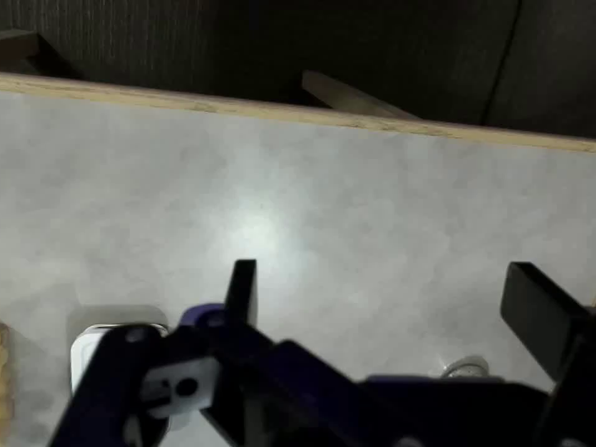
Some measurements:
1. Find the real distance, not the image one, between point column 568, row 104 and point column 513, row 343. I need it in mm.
My estimate is 1105mm.
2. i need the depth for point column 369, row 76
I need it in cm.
Close to 126.1cm.
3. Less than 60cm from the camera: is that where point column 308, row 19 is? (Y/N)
N
